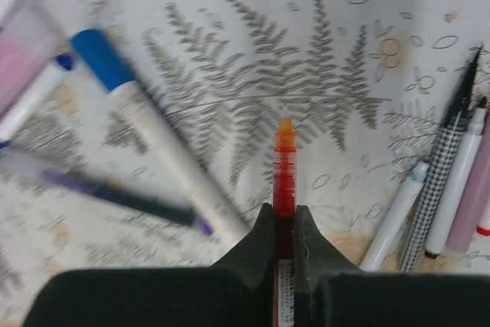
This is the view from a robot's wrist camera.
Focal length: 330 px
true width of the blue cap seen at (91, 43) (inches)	0.6
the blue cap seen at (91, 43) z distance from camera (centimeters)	16.0
